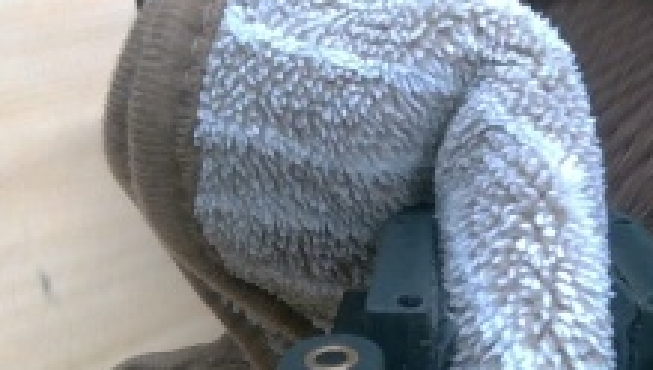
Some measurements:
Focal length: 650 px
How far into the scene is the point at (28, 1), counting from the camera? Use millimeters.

about 406 millimeters

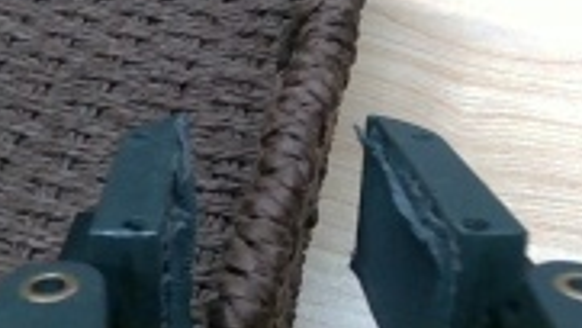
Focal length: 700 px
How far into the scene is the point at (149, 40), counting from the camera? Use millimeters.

about 257 millimeters

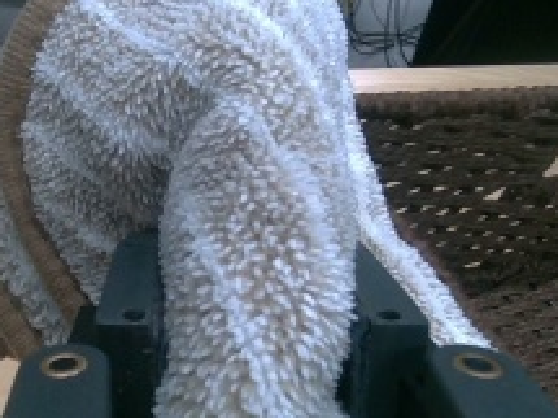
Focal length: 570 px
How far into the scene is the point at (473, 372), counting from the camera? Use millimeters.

about 75 millimeters

